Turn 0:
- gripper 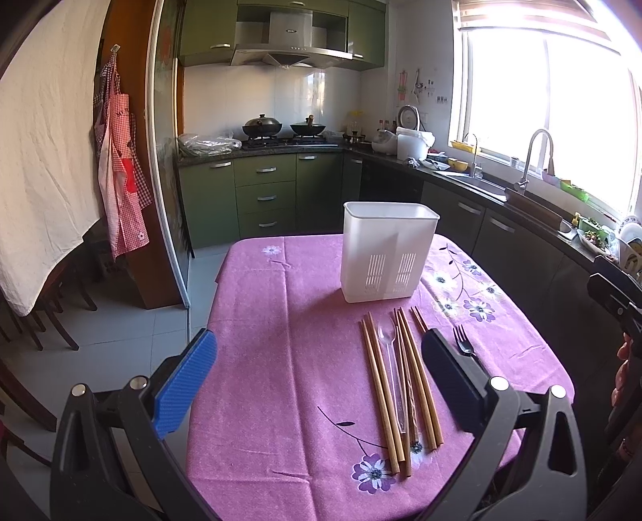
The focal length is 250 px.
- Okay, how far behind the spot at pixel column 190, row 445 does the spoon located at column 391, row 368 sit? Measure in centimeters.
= 11.0
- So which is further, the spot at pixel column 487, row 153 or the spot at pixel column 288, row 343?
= spot at pixel column 487, row 153
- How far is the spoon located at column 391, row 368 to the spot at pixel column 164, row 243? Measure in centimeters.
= 122.4
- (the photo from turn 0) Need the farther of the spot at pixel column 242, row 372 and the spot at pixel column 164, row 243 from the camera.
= spot at pixel column 164, row 243
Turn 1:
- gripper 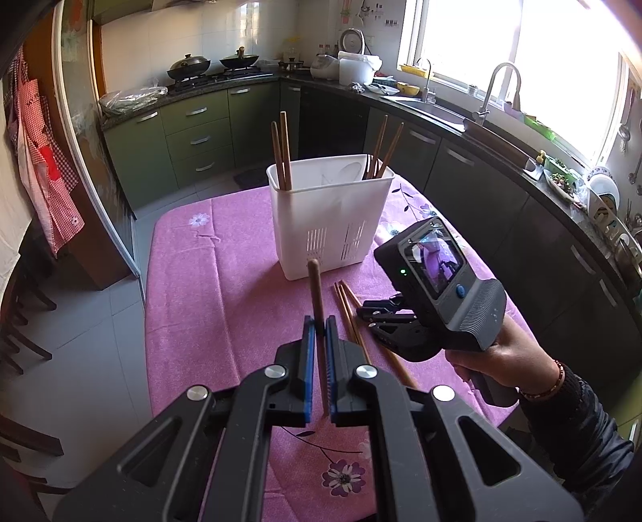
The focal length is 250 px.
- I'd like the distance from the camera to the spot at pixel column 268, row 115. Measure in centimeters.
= 159.0
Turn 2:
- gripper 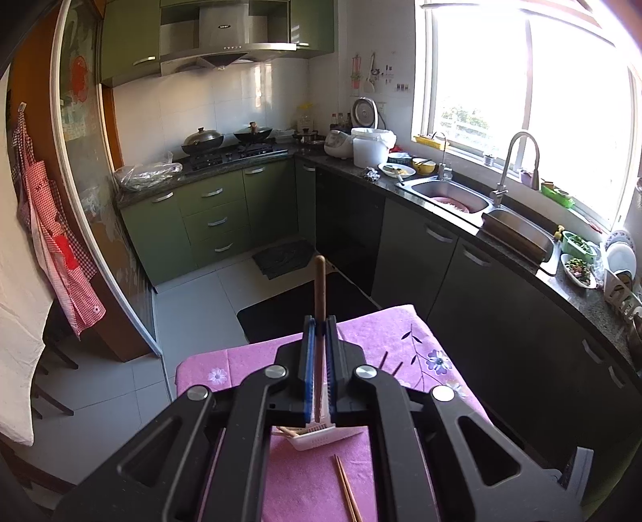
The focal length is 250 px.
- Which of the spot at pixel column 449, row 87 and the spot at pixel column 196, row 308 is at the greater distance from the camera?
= spot at pixel column 196, row 308
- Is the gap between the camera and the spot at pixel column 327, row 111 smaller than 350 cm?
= yes
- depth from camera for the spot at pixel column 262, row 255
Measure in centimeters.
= 197.3
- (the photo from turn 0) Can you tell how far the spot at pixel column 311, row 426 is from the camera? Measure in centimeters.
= 23.1
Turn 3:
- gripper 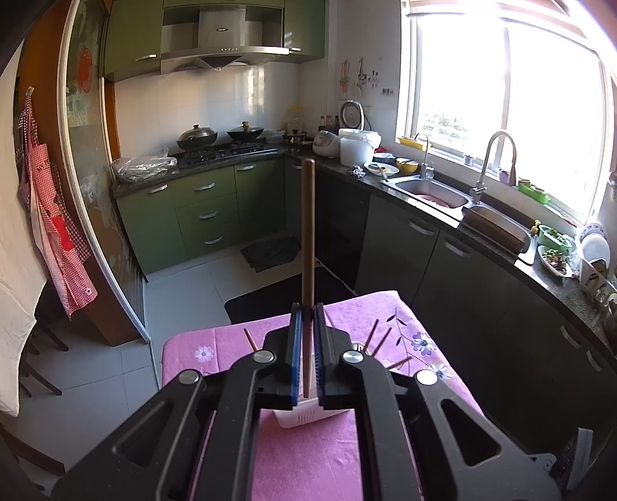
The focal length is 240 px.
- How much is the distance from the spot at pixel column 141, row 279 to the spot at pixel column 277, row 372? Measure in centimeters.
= 191.3
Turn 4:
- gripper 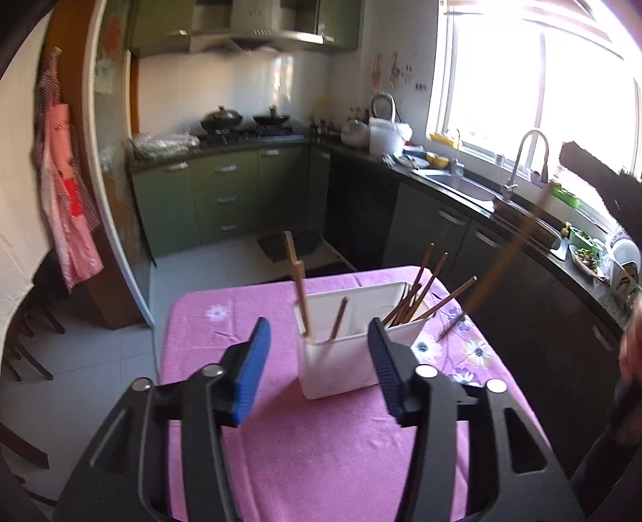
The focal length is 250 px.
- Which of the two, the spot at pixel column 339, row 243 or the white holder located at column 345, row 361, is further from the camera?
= spot at pixel column 339, row 243
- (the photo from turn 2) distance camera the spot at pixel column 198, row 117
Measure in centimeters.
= 154.4
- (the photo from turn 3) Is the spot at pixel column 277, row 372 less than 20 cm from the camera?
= yes
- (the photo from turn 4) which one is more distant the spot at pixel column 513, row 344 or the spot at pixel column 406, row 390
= spot at pixel column 513, row 344
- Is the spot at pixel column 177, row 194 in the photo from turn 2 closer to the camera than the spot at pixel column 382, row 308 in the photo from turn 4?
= no
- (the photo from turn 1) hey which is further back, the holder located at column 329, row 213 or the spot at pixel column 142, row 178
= spot at pixel column 142, row 178
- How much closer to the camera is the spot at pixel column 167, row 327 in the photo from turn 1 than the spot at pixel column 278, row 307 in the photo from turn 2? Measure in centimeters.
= 127.7
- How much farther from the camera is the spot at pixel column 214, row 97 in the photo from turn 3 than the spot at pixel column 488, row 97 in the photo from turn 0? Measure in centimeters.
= 47.1
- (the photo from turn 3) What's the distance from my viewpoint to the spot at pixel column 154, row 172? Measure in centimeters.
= 131.3
